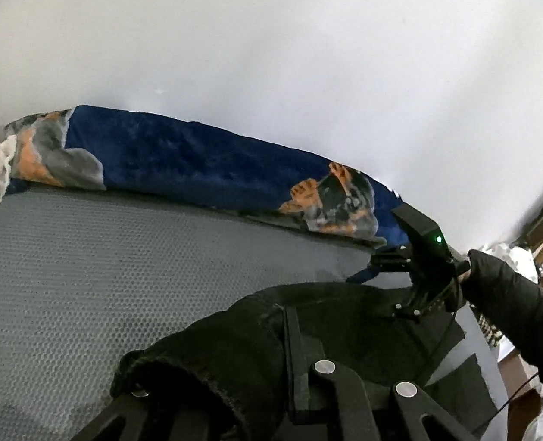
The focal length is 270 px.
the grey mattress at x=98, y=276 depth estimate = 22.8 centimeters
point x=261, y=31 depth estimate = 30.0 centimeters
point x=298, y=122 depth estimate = 41.9 centimeters
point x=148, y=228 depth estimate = 30.6 centimeters
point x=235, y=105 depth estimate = 37.1 centimeters
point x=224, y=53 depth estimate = 31.1 centimeters
